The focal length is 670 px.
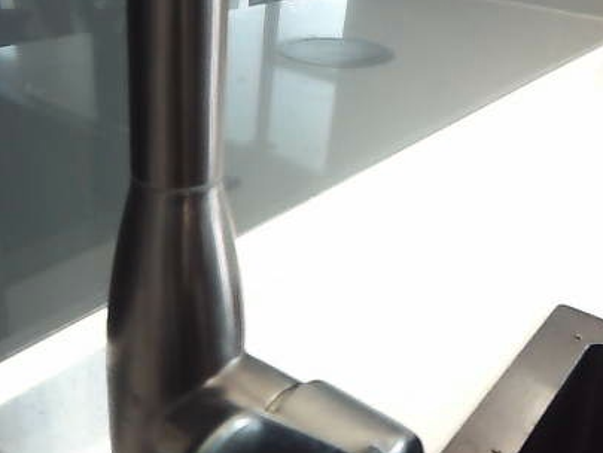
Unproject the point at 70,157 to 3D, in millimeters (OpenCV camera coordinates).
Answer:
(-84, -25, 241)

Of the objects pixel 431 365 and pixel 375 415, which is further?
pixel 431 365

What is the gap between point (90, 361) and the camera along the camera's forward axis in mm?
248

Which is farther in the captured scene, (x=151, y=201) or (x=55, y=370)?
(x=55, y=370)

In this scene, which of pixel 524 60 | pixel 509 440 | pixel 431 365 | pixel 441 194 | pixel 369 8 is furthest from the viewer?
pixel 524 60

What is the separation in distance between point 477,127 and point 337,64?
0.637 ft

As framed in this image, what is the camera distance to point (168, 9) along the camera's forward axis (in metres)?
0.15

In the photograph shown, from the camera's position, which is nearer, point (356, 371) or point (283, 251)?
point (356, 371)

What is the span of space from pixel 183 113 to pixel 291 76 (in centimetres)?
18.8

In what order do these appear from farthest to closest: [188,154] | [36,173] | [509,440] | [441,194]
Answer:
1. [441,194]
2. [509,440]
3. [36,173]
4. [188,154]

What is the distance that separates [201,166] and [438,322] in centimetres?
23.3

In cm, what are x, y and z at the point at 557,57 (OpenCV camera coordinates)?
(24.9, -16.6, 68.0)

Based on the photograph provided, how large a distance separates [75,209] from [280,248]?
13.6cm

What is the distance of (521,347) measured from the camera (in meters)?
0.36

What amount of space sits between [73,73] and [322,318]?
190 mm

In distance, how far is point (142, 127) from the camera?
162 mm

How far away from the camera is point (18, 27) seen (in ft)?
0.68

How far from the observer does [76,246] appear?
0.26 meters

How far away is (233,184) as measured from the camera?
33.0 cm

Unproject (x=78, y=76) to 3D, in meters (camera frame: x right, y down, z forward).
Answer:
(-0.079, -0.053, 0.232)

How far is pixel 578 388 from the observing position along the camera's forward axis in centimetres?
35.7

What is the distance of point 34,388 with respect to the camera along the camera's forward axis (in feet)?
0.76

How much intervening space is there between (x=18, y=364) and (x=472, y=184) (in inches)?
15.61
